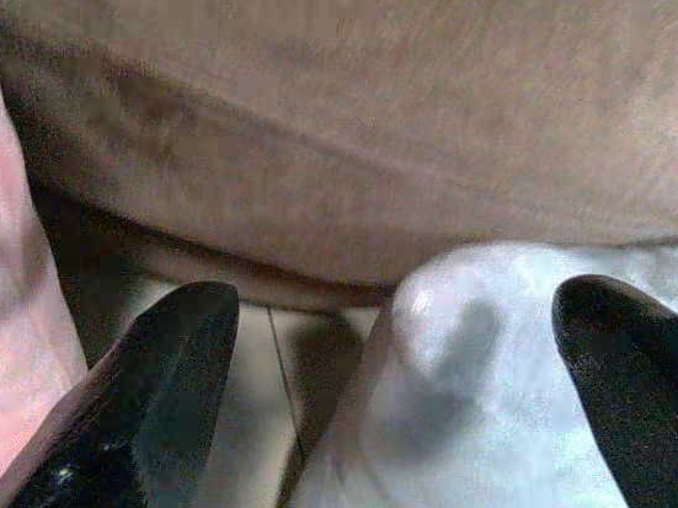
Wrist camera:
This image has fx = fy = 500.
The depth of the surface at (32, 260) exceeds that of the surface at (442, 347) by 31 mm.
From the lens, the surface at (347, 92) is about 135 mm away.
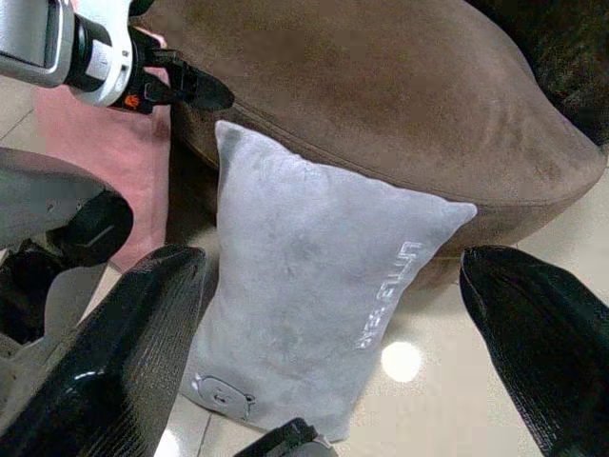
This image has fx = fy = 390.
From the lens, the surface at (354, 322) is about 419 mm away.
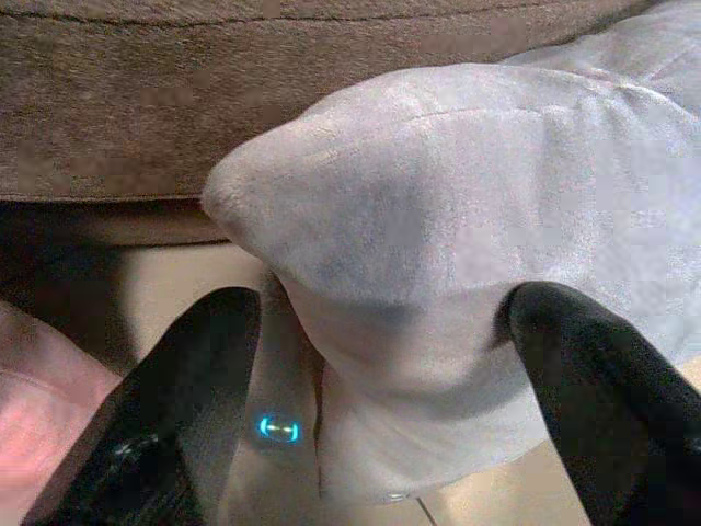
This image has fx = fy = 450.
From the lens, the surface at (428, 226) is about 90 mm away.
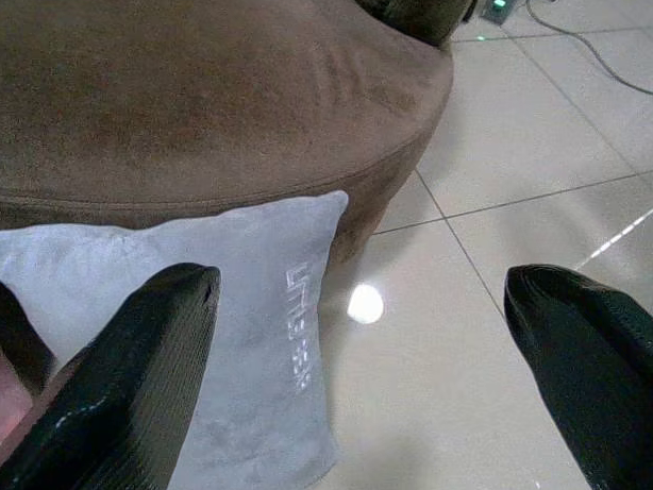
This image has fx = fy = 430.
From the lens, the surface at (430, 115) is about 468 mm away.
